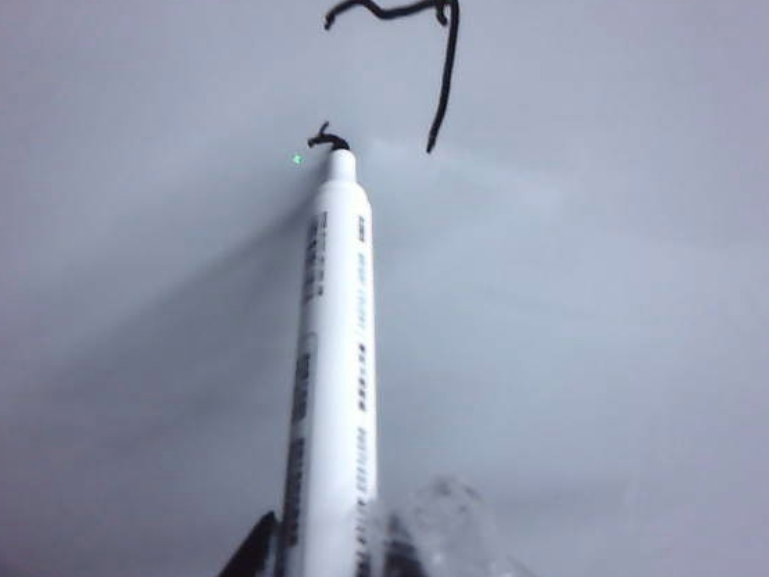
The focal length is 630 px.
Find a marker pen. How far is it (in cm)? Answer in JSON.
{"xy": [332, 380], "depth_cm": 10.6}
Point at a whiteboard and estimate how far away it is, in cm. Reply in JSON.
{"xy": [662, 339], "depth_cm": 15.1}
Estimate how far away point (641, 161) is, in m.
0.137
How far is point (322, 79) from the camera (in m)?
0.157
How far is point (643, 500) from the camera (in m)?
0.173
